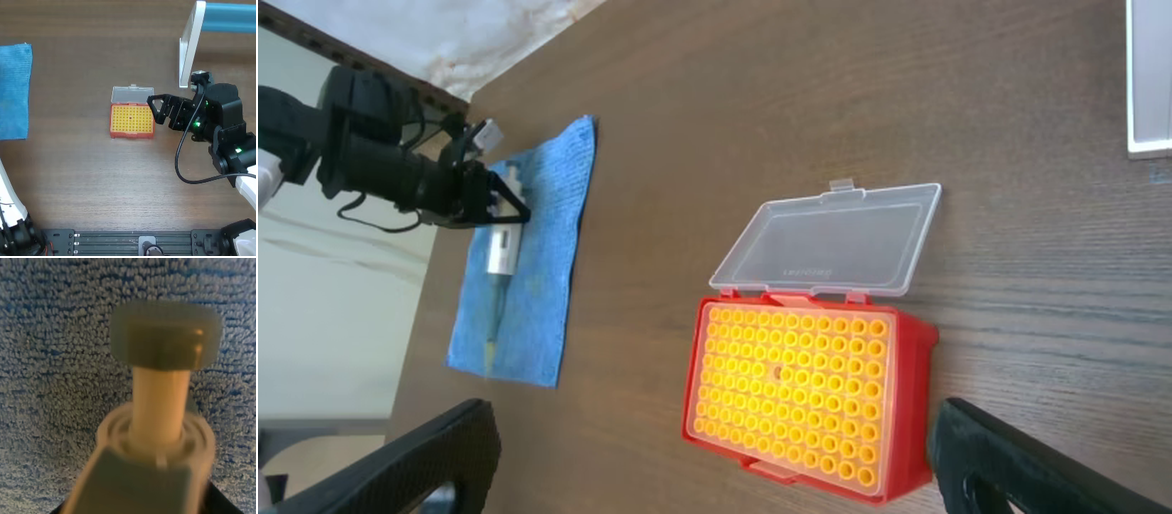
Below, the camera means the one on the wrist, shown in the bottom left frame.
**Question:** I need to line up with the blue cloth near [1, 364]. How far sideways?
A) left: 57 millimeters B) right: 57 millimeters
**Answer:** A

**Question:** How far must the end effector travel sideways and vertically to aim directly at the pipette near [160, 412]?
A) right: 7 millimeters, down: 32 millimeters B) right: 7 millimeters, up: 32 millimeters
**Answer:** B

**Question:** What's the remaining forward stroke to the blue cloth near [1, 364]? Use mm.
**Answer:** 14 millimeters

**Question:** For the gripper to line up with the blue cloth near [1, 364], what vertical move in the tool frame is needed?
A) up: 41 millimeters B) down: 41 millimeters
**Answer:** A

